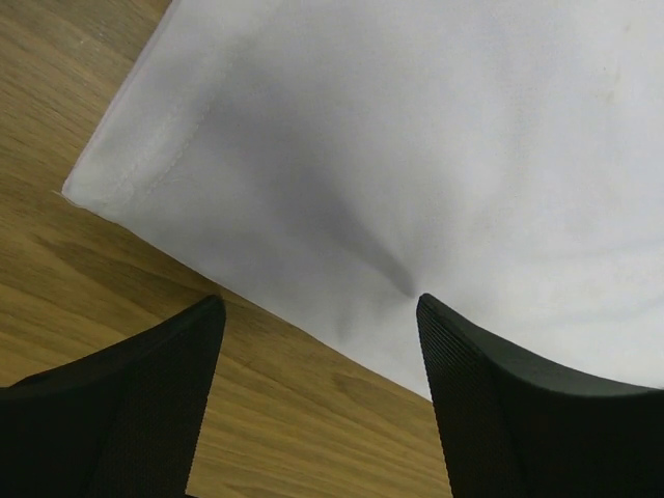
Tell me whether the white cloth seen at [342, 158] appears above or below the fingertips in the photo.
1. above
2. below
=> 1
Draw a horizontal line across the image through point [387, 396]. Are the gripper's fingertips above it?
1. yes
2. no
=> 1
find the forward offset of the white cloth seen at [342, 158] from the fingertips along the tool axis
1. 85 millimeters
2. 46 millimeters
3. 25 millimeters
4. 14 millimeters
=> 3
